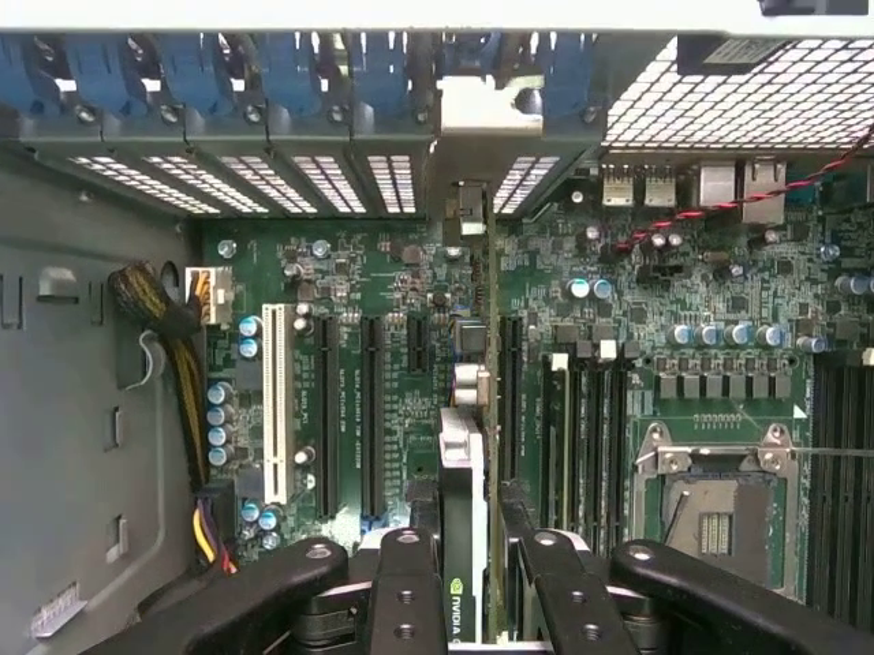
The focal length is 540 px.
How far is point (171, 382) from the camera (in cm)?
22.2
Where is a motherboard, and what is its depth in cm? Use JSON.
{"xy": [657, 378], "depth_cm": 24.1}
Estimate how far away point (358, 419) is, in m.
0.24
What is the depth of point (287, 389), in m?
0.23
